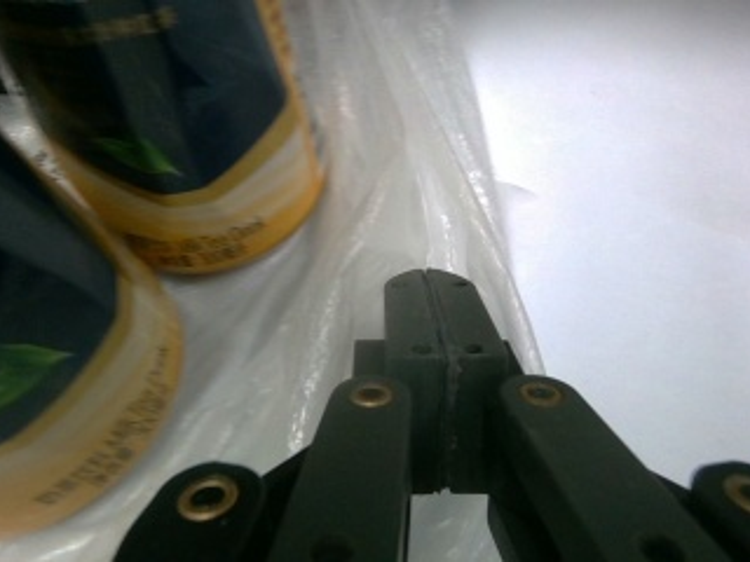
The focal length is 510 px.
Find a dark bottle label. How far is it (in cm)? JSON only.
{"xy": [148, 73], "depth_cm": 8.4}
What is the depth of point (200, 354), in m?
0.097
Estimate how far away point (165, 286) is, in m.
0.110
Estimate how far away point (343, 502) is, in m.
0.054
